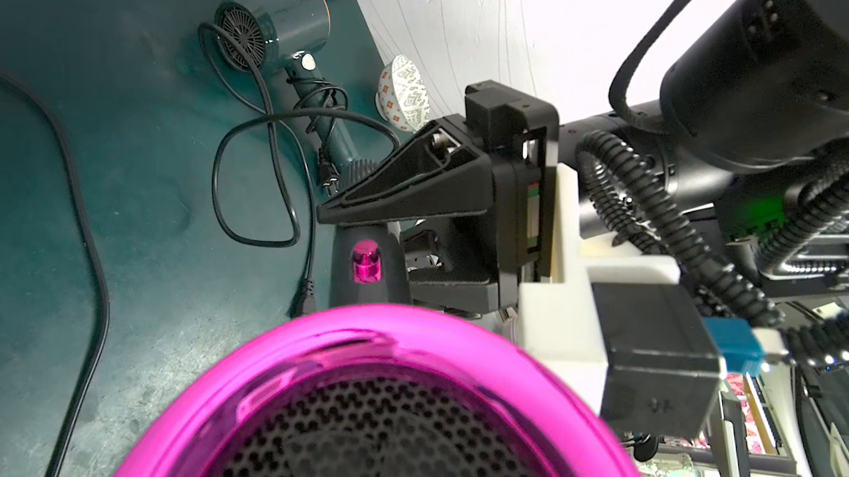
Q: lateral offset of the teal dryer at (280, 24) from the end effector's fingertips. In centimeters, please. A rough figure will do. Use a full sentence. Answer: Measured left/right from the fingertips, the teal dryer at (280, 24) sits 9 cm to the left.
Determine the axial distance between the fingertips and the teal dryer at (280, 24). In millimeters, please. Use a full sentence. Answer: Looking down the gripper's axis, the fingertips are behind the teal dryer at (280, 24) by 346 mm.
